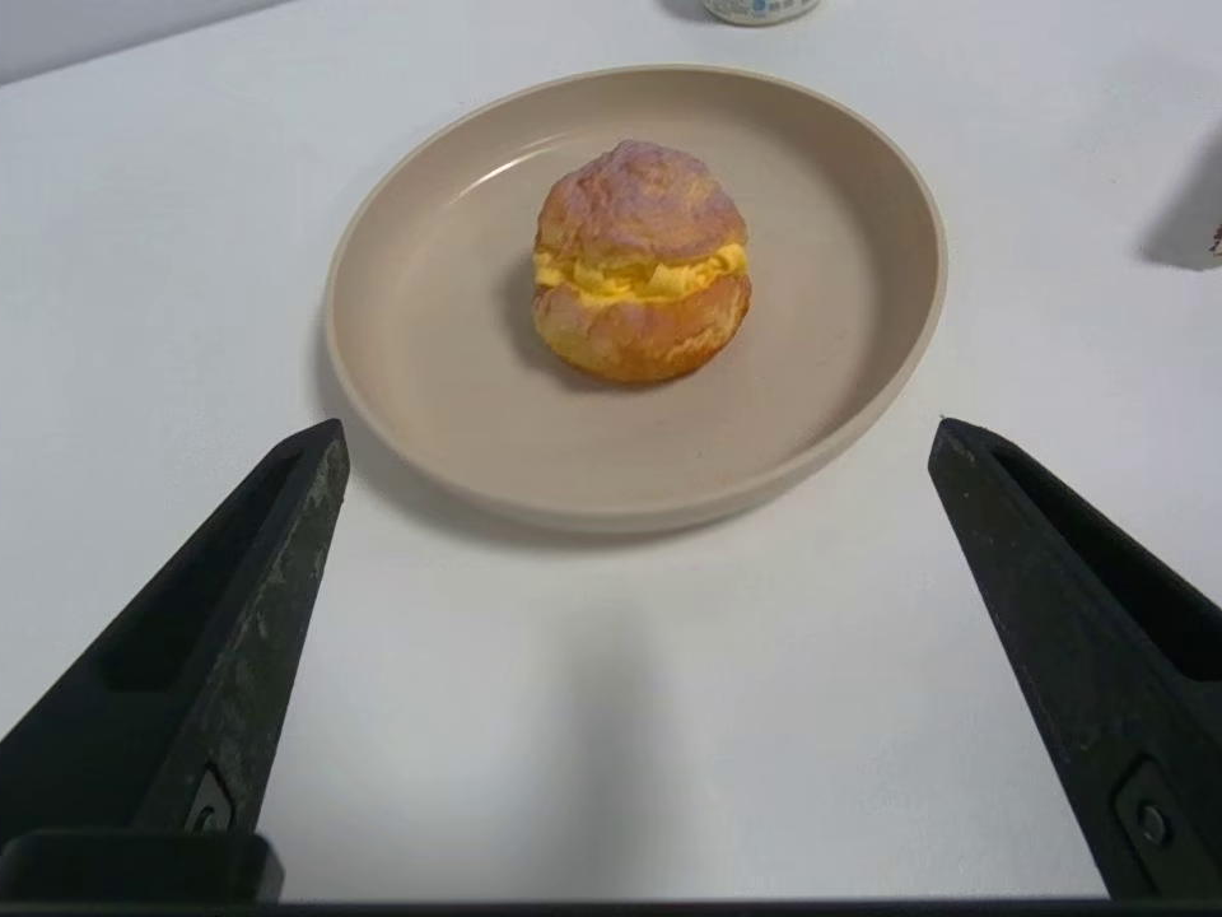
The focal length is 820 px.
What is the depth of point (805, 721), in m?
0.22
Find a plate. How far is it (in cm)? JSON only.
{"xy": [446, 383], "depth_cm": 29.4}
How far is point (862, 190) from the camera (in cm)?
29.8
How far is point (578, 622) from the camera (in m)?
0.24
